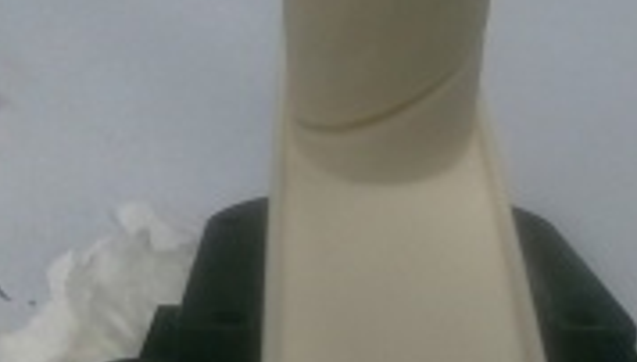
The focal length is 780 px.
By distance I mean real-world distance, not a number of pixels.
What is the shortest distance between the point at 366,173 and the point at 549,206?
0.131 m

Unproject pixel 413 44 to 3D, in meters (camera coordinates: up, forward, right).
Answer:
(0.015, 0.090, 0.011)

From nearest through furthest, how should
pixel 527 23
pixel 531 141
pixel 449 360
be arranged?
pixel 449 360, pixel 531 141, pixel 527 23

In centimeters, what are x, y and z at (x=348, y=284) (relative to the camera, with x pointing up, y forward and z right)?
(-1.1, 8.5, 0.3)

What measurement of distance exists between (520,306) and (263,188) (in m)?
0.139

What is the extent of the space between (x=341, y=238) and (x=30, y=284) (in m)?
0.122

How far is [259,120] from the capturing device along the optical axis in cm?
23.8

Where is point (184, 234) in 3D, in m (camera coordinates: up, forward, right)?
(-0.014, 0.197, -0.034)

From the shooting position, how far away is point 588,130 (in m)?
0.241

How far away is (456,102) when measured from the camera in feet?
0.319

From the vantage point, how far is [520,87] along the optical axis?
25.6 cm

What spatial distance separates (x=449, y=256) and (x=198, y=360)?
30mm

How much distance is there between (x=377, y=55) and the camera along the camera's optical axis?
0.091 metres

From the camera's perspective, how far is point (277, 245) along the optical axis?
0.090 m

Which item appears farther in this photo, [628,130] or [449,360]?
[628,130]

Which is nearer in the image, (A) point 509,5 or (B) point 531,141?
(B) point 531,141

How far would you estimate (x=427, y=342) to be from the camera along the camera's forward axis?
7.9 cm

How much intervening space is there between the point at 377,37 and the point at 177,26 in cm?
19.7

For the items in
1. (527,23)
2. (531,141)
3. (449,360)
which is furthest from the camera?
(527,23)

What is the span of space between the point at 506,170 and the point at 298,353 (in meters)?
0.159

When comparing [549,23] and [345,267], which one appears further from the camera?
[549,23]

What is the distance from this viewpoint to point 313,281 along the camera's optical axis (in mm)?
86

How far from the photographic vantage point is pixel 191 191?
0.213m
